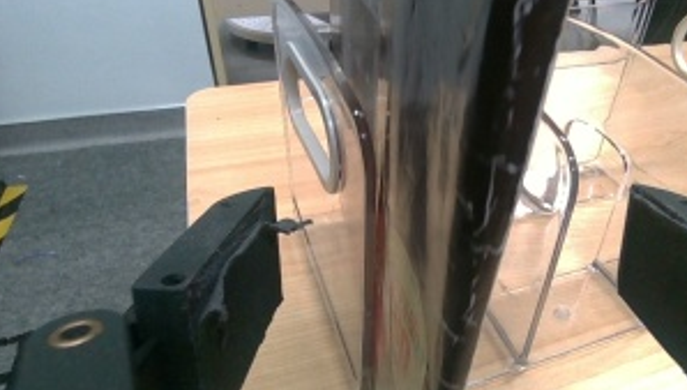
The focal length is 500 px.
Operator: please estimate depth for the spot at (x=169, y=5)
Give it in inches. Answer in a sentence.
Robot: The range from the camera to the spot at (x=169, y=5) is 55.5 in.
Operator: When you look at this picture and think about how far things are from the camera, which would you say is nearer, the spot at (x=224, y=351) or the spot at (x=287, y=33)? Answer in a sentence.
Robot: Of the spot at (x=224, y=351) and the spot at (x=287, y=33), the camera is closer to the spot at (x=224, y=351).
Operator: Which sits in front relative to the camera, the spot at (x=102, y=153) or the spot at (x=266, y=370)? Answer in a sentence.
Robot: Between the spot at (x=102, y=153) and the spot at (x=266, y=370), the lens is nearest to the spot at (x=266, y=370).
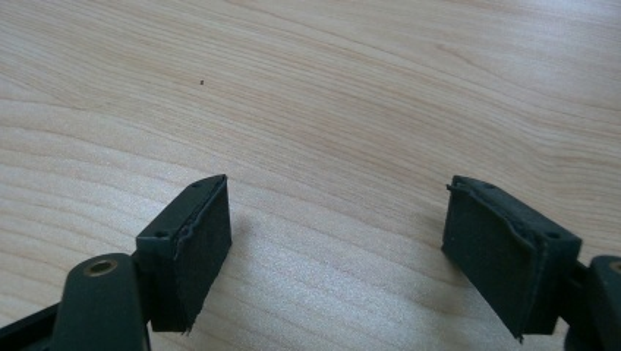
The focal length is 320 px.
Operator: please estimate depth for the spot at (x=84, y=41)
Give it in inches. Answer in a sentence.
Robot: The range from the camera to the spot at (x=84, y=41) is 6.0 in.
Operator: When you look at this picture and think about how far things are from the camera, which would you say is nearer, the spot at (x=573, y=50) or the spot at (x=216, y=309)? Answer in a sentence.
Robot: Of the spot at (x=573, y=50) and the spot at (x=216, y=309), the camera is closer to the spot at (x=216, y=309).
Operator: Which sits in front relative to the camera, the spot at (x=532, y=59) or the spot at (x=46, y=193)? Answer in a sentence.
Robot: Between the spot at (x=532, y=59) and the spot at (x=46, y=193), the lens is nearest to the spot at (x=46, y=193).
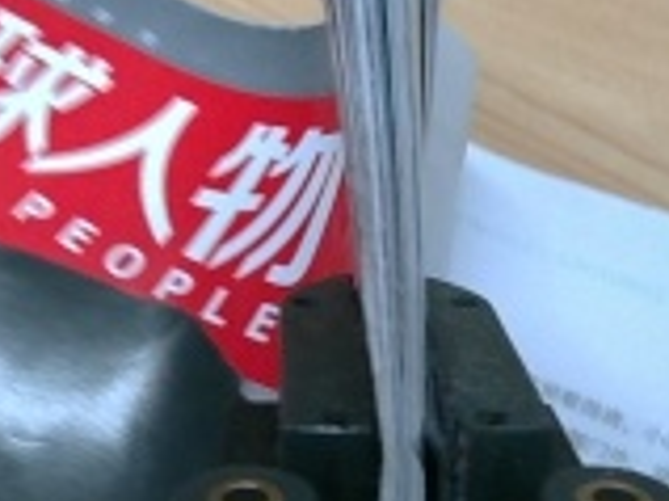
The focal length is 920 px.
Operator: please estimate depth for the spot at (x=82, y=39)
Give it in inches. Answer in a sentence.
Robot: The range from the camera to the spot at (x=82, y=39) is 7.1 in.
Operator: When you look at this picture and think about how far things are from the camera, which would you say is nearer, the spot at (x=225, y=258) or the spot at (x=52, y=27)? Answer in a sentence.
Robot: Of the spot at (x=225, y=258) and the spot at (x=52, y=27), the camera is closer to the spot at (x=225, y=258).
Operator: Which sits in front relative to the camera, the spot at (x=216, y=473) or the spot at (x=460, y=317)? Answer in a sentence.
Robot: Between the spot at (x=216, y=473) and the spot at (x=460, y=317), the lens is nearest to the spot at (x=216, y=473).
